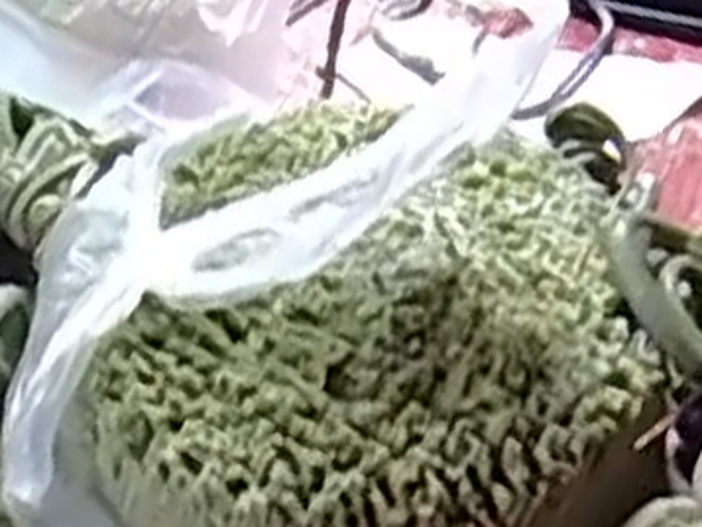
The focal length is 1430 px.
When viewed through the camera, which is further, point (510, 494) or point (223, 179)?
point (223, 179)

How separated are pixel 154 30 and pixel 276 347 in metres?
0.059

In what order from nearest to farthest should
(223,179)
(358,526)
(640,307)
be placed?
(358,526), (640,307), (223,179)

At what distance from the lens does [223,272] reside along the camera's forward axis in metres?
0.227

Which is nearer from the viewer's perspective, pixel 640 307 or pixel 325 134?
pixel 640 307

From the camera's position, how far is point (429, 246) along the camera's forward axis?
0.244 m

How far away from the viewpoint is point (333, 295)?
0.768 feet

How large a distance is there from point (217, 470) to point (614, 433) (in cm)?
6.3

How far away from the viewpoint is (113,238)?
0.232 m

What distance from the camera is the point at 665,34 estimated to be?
36.6 cm

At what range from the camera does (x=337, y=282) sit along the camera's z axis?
236 millimetres

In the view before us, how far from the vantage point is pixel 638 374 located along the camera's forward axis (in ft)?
0.756

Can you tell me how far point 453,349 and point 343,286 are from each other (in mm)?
21

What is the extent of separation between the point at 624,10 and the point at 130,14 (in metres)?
0.166

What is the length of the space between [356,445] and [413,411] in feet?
0.034

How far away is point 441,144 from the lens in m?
0.227

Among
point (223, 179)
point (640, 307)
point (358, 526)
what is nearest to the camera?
point (358, 526)

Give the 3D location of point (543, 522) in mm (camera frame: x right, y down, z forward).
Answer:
(30, 40, 220)

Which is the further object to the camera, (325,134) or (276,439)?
(325,134)

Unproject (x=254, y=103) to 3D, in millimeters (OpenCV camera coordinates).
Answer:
(-17, -29, 261)

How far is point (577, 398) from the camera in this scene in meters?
0.222

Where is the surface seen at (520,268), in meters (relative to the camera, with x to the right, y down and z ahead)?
(0.029, 0.001, 0.244)
